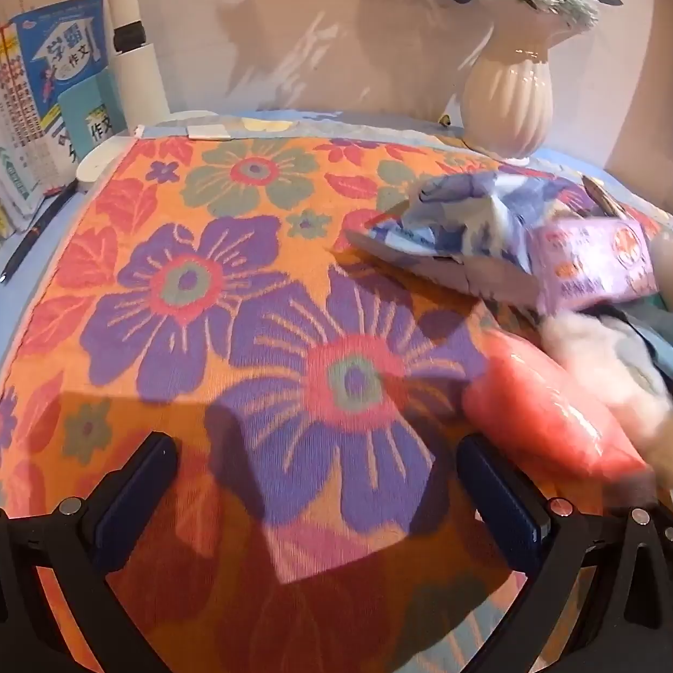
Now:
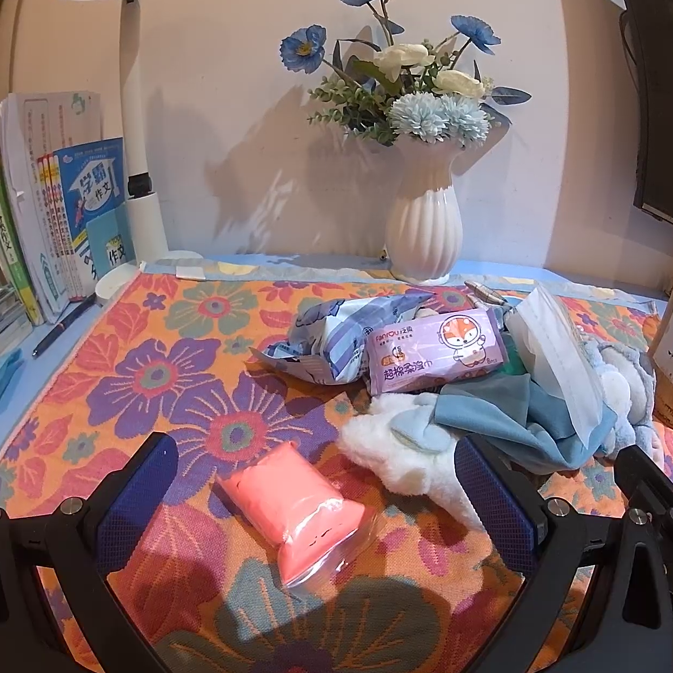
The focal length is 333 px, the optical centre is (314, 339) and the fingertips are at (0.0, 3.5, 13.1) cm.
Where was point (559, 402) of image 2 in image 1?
out of view
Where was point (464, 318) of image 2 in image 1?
[628, 230]
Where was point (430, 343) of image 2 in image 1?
[606, 256]
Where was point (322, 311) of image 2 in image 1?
[478, 185]
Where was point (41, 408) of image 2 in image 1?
[16, 370]
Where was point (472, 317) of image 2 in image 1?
[633, 230]
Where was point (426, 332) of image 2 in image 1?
[601, 240]
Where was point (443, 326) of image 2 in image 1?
[614, 237]
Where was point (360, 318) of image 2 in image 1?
[511, 202]
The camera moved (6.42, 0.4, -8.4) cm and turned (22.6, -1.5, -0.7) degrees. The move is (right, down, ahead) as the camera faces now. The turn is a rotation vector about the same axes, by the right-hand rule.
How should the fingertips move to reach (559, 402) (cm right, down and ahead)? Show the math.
Same point in image 1: out of view, so can't triangulate
Depth ≈ 15.1 cm
Right of the camera ≈ 14.1 cm
Down from the camera ≈ 3.7 cm
From the fingertips = (right, down, depth) − fingertips = (14.1, 3.7, 15.1) − (0.0, 3.5, 13.1) = (14.1, 0.2, 2.0) cm
Would closing now pinch that exact spot? no
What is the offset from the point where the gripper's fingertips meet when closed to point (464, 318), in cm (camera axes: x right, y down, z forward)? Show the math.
Same point in image 1: (628, 230)
Lens distortion: too large to triangulate
Depth ≈ 19.3 cm
Right of the camera ≈ 9.4 cm
Down from the camera ≈ -1.3 cm
From the fingertips = (right, down, depth) − fingertips = (9.4, -1.3, 19.3) − (0.0, 3.5, 13.1) = (9.4, -4.8, 6.2) cm
Would closing now pinch that exact spot? no
